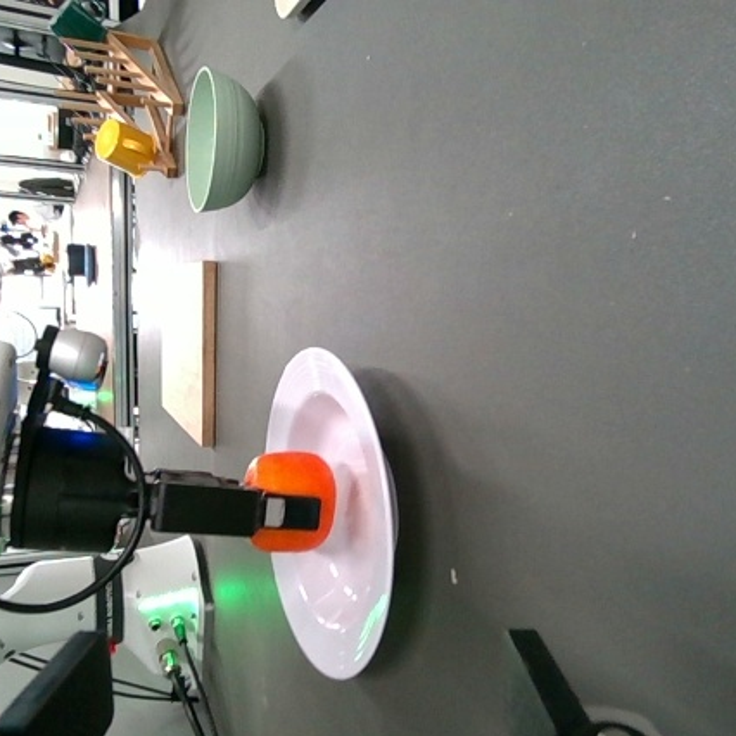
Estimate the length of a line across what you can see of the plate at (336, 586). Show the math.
Actual span ≈ 20.6 cm
Edge pixels: (325, 350), (341, 678)
Span in the image = √((341 − 325)² + (678 − 350)²) = 328 px
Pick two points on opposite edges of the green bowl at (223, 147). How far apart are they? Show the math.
Actual span ≈ 11.5 cm
Edge pixels: (224, 75), (224, 206)
Span in the image = 206 − 75 = 131 px
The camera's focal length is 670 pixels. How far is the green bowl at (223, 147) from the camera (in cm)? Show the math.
Depth = focal length × actual span ÷ span in the image = 670 × 11.5 ÷ 131 = 58.8 cm
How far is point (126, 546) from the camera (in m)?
0.39
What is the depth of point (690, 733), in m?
0.23
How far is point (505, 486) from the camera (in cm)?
32.4
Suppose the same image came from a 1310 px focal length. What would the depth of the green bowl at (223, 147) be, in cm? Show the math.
Depth = focal length × actual span ÷ span in the image = 1310 × 11.5 ÷ 131 = 115.0 cm
